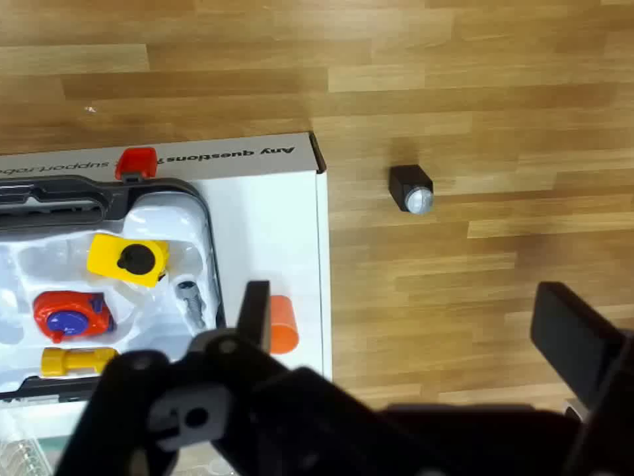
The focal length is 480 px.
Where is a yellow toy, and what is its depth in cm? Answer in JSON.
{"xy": [130, 260], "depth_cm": 41.8}
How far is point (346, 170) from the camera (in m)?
0.567
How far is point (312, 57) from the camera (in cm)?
49.8
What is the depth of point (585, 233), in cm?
65.5
